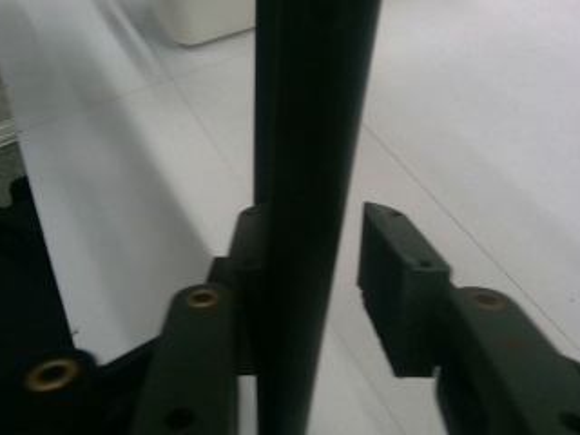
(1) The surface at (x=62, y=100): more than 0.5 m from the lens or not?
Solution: No.
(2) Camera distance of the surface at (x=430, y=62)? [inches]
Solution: 11.7
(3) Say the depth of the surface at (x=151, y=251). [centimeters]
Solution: 20.8
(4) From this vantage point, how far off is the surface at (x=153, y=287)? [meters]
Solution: 0.197
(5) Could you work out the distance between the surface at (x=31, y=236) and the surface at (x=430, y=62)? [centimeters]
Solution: 32.3
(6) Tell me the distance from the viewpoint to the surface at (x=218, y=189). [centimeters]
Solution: 23.0
